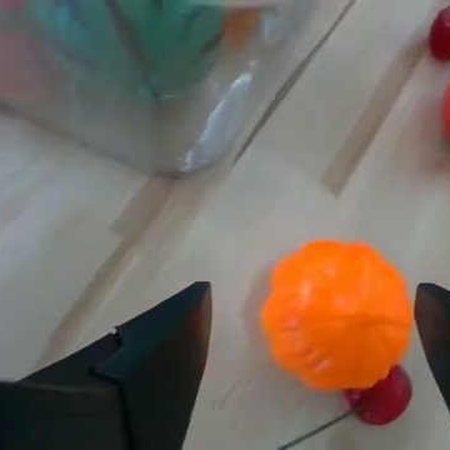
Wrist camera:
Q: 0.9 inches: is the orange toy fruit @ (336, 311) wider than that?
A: Yep
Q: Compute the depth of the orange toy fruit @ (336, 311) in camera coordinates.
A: 12.6 centimeters
